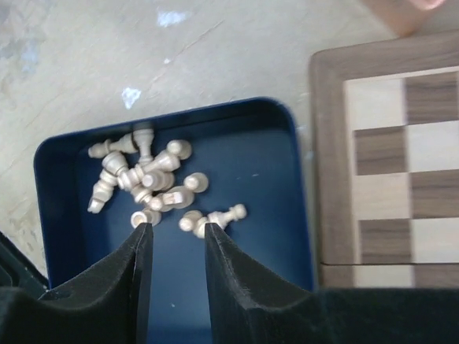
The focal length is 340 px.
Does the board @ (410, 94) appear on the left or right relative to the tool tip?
right

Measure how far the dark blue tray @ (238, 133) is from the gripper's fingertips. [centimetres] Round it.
roughly 14 cm

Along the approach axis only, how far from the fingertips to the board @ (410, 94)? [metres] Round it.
roughly 0.10 m

